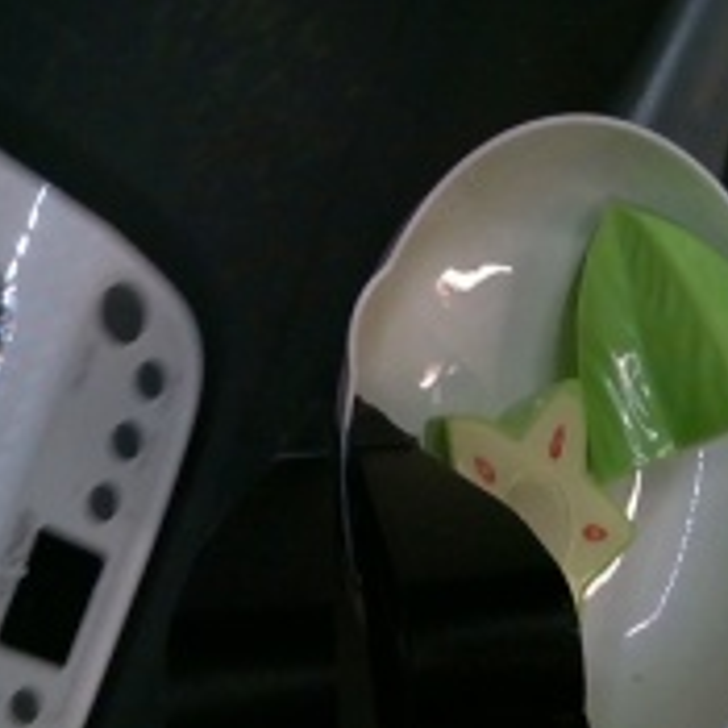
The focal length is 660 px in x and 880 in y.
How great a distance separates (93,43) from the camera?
19.9 centimetres

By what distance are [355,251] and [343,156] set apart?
0.025 metres

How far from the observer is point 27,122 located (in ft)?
0.635

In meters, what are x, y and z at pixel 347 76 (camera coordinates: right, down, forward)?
(-0.006, -0.074, 0.221)

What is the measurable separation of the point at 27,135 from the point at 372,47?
0.376ft

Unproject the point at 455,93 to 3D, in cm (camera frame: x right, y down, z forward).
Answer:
(3.2, -7.1, 22.8)

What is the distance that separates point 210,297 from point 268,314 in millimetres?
19

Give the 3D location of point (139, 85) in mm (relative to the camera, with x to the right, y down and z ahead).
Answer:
(-72, -67, 202)

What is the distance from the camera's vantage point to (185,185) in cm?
20.7

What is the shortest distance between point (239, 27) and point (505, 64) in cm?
9.4

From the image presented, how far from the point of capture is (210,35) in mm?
210

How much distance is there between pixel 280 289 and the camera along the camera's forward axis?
215 millimetres

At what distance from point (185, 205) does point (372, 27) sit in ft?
0.260

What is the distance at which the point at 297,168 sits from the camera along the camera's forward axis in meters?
0.218

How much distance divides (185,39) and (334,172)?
59mm

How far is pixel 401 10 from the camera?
22.3cm

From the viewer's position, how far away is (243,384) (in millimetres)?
213

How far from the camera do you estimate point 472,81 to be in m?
0.229
